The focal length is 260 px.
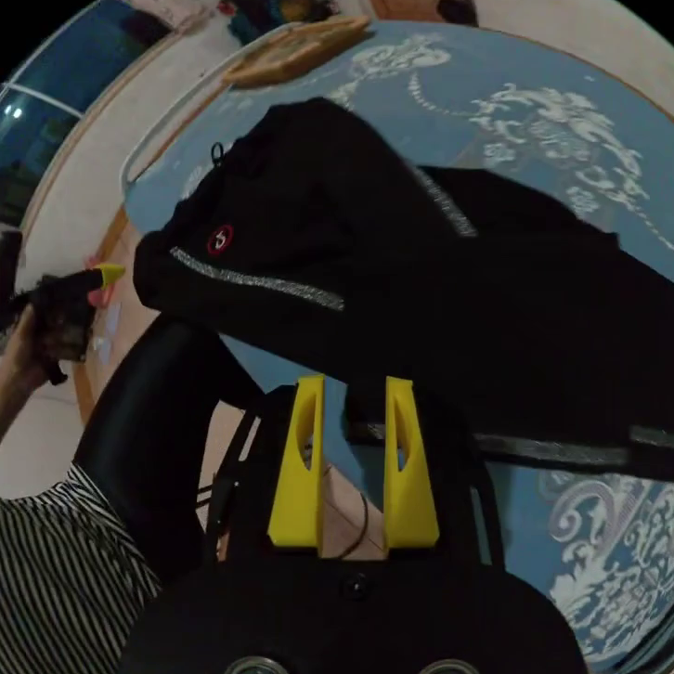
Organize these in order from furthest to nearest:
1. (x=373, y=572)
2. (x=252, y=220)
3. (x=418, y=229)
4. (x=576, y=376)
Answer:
(x=252, y=220) → (x=418, y=229) → (x=576, y=376) → (x=373, y=572)

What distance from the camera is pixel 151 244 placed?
1.091 feet

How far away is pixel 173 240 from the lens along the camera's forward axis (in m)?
0.33

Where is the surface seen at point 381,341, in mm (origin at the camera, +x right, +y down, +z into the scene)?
(34, 3, 201)

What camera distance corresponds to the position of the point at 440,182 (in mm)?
219

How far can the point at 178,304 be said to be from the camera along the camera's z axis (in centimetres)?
30.2

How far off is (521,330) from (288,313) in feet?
0.64

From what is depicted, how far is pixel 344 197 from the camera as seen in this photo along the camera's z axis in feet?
0.81

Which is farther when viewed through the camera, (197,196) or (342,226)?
(197,196)

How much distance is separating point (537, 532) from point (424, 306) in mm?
200

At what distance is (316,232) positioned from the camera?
0.25 metres

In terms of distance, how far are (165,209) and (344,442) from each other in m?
0.55

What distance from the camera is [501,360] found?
0.545 feet

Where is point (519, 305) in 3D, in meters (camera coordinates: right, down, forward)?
(0.139, -0.030, 0.172)

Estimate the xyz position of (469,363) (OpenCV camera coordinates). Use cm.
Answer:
(9.6, 1.6, 17.4)

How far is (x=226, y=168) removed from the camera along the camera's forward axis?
319 millimetres

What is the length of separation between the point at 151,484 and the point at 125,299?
1.91m

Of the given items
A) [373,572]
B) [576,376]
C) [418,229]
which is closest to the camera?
[373,572]

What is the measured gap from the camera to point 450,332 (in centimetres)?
18.5

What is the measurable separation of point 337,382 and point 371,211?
0.526 feet

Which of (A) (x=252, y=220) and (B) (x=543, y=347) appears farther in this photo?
(A) (x=252, y=220)

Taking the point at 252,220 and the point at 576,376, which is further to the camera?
the point at 252,220

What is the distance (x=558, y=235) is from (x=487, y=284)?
85mm
